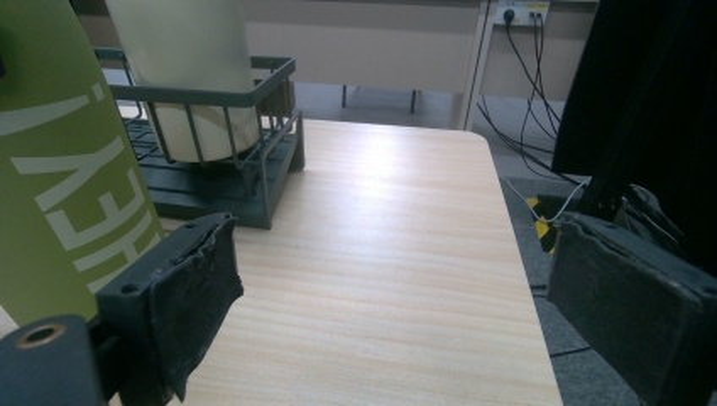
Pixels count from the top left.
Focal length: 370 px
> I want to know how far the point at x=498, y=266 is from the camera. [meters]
0.25 meters
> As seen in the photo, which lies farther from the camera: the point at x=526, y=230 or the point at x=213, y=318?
The point at x=526, y=230
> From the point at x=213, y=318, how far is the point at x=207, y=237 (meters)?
0.02 meters
